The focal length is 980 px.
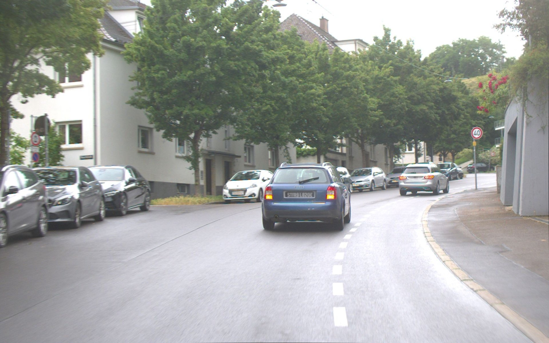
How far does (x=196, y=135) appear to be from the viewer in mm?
44635

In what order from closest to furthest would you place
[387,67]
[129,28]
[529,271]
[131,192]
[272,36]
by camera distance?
[529,271] → [131,192] → [272,36] → [129,28] → [387,67]

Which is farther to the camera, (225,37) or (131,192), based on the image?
(225,37)

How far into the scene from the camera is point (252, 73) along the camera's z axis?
4248 cm

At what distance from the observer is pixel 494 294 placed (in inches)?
417

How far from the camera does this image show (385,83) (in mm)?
67229

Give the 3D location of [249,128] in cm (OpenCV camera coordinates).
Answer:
(-120, -206, 5143)

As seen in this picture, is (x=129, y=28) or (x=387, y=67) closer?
(x=129, y=28)

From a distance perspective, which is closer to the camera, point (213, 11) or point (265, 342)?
point (265, 342)

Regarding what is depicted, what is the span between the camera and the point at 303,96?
51.9 m

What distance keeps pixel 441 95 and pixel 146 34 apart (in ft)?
120

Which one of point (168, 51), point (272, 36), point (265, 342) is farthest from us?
point (272, 36)

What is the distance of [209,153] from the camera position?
146ft

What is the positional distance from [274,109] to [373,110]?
40.2ft

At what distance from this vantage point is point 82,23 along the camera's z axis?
25.8 metres

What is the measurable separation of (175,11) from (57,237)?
80.8 ft

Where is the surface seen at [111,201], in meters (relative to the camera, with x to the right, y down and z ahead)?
(-4.16, 0.86, 25.23)

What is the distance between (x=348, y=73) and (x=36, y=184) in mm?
40614

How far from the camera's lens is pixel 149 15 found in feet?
161

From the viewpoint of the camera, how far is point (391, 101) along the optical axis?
67034 millimetres

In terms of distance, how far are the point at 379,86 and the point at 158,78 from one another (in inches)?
1102

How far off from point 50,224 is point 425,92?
56.7 metres

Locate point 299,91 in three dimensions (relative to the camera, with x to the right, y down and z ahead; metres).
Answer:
(1.41, -4.02, 51.50)
